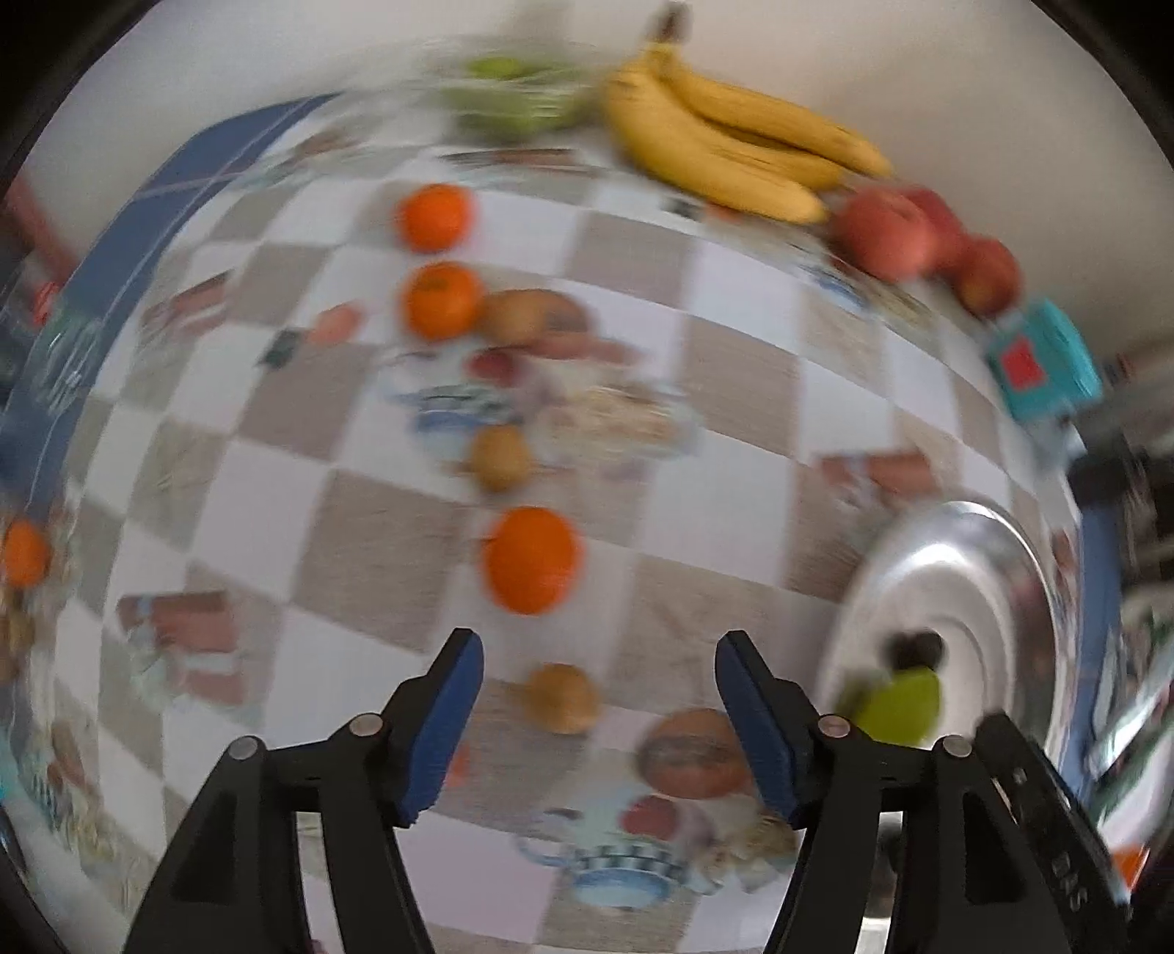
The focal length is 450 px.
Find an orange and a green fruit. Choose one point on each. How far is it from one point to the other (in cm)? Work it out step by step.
Orange: pixel (532, 551), depth ≈ 14.0 cm
Green fruit: pixel (899, 713), depth ≈ 14.0 cm
Difference across the image ≈ 15.9 cm
Depth difference = 14.0 - 14.0 = 0.0 cm
Total distance = sqrt(difference across the image^2 + depth difference^2) = sqrt(15.9^2 + 0.0^2) = 15.9 cm
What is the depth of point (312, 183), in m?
0.201
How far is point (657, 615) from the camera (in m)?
0.173
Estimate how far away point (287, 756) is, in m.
0.066
